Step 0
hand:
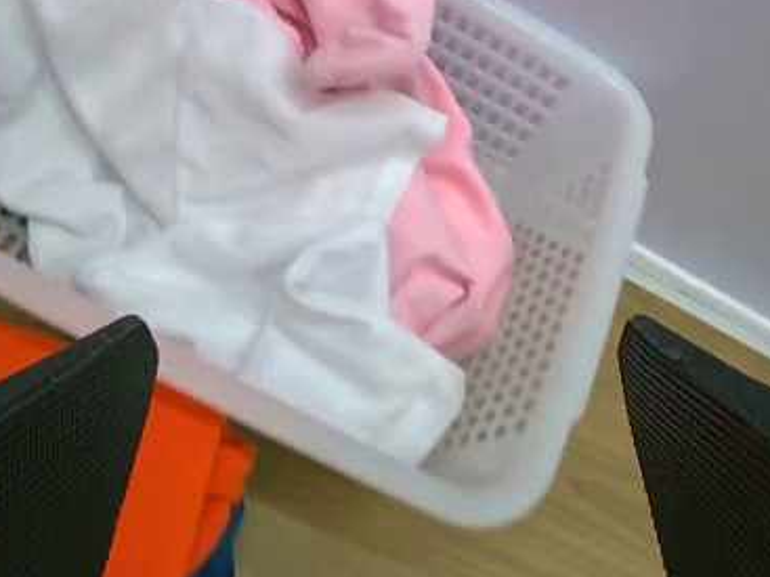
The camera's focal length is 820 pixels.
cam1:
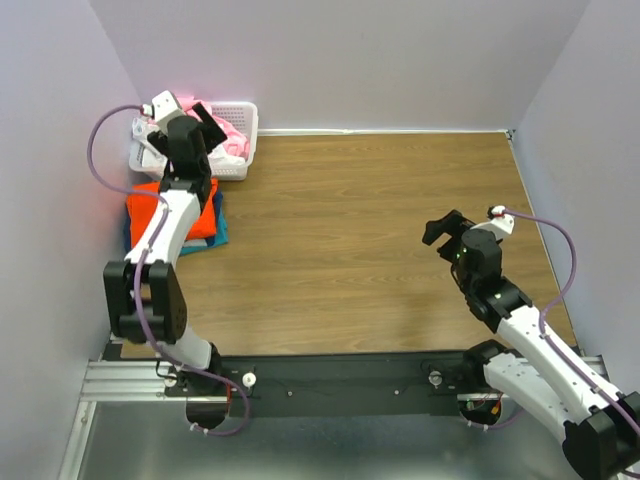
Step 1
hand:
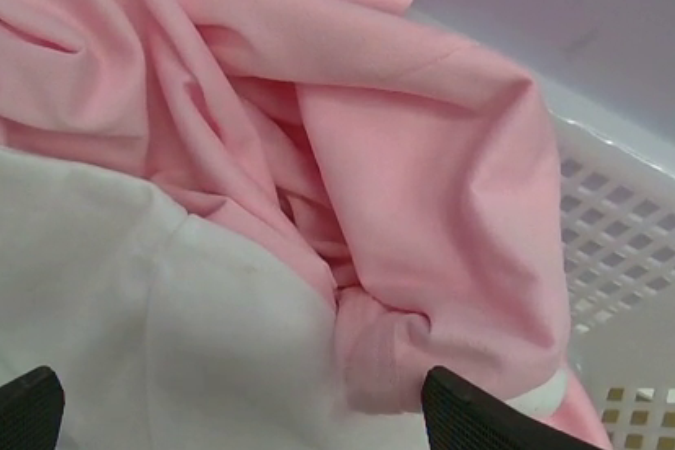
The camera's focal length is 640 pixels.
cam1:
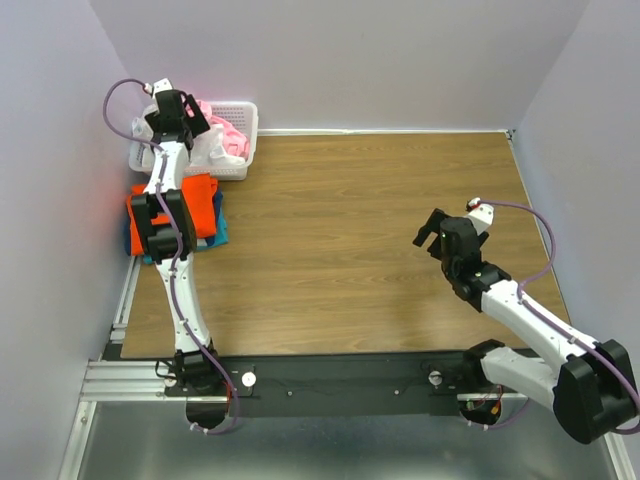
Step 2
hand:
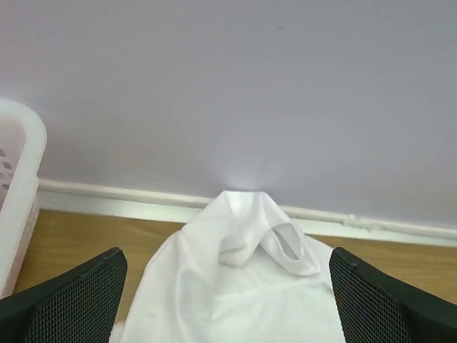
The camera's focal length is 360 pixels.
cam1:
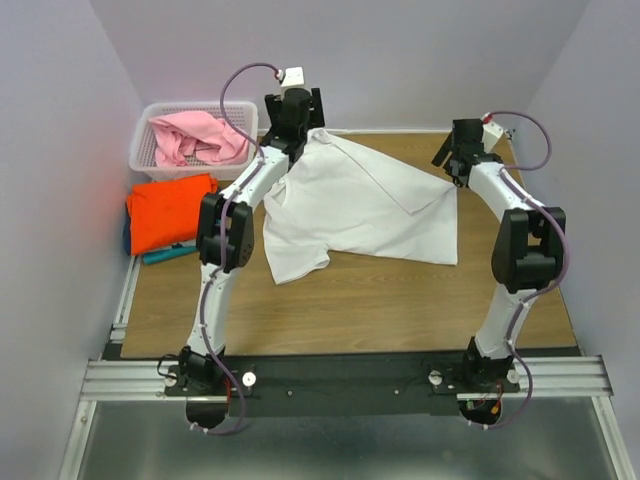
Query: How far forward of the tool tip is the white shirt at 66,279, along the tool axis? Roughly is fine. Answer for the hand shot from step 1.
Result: roughly 4 centimetres
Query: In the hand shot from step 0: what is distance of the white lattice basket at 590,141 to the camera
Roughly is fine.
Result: roughly 45 centimetres
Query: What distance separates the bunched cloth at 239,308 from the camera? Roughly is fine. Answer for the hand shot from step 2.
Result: roughly 32 centimetres
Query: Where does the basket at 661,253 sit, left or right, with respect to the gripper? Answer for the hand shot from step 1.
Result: right
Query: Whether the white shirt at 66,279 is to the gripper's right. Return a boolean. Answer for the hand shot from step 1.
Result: false
